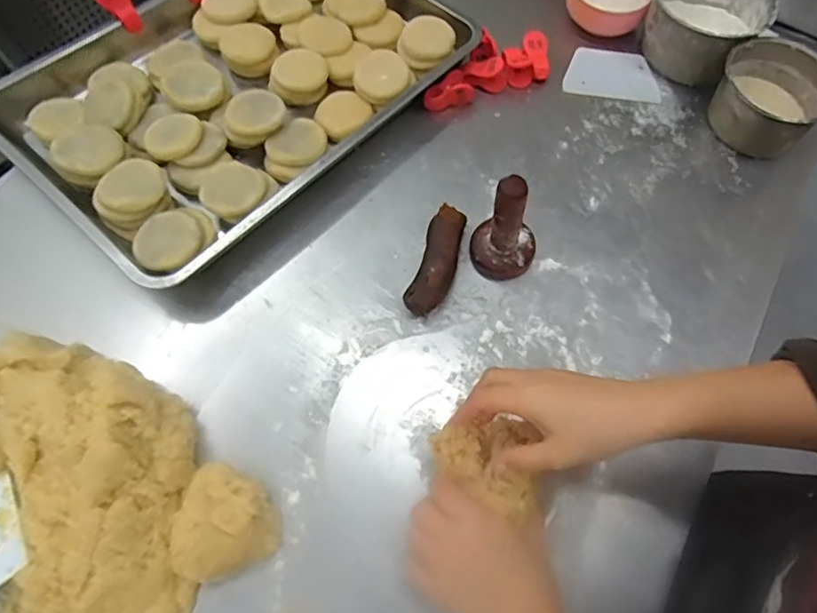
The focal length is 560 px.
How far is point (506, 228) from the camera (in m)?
0.522
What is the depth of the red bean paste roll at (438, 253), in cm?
58.8
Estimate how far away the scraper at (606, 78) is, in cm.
73.3
